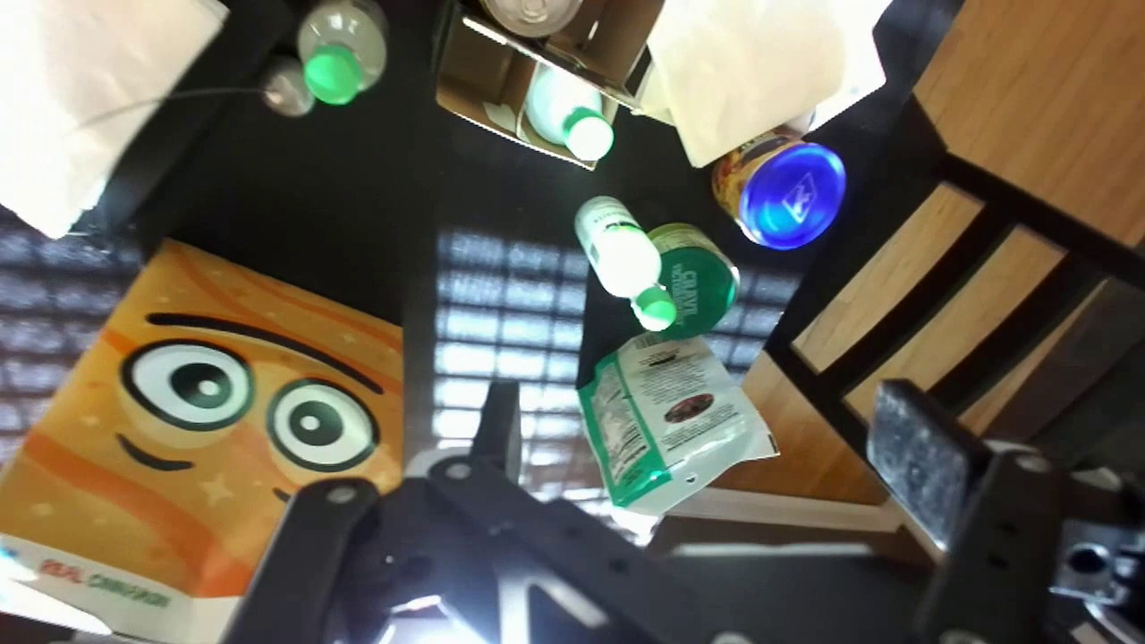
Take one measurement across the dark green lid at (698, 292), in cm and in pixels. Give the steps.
Actual size ≈ 7.8 cm
Endpoints: (698, 334), (699, 247)
Size in the image = √((699 - 698)² + (334 - 247)²) = 87 px
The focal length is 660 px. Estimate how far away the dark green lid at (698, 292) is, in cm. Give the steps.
Distance = focal length × actual size / size in the image = 660 × 7.8 / 87 = 59.2 cm
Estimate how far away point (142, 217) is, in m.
0.493
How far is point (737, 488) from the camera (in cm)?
200.6
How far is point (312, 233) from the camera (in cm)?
53.0
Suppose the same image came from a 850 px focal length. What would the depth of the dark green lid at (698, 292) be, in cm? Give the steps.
Distance = focal length × actual size / size in the image = 850 × 7.8 / 87 = 76.2 cm
